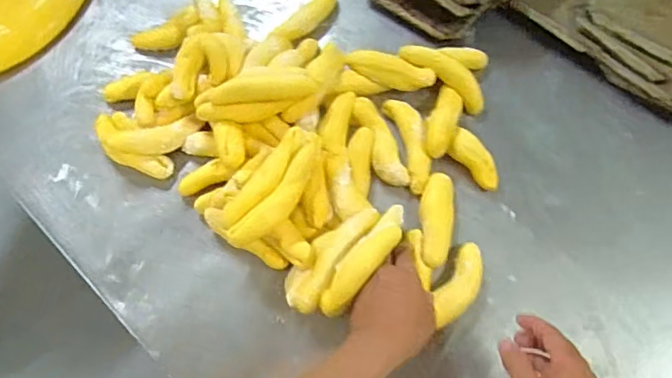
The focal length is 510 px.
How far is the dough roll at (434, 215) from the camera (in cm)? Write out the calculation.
Opposite edges: (436, 172), (436, 268)
Real size ≈ 11.7 cm
Apparent size = 268 - 172 = 96 px
Depth = focal length × real size / apparent size = 510 × 11.7 / 96 = 62.2 cm
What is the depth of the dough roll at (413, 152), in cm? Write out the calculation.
Opposite edges: (387, 99), (421, 194)
Real size ≈ 13.1 cm
Apparent size = √((421 - 387)² + (194 - 99)²) = 101 px
Depth = focal length × real size / apparent size = 510 × 13.1 / 101 = 66.1 cm
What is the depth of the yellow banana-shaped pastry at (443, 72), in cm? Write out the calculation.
Opposite edges: (404, 45), (482, 110)
Real size ≈ 13.6 cm
Apparent size = √((482 - 404)² + (110 - 45)²) = 102 px
Depth = focal length × real size / apparent size = 510 × 13.6 / 102 = 68.0 cm
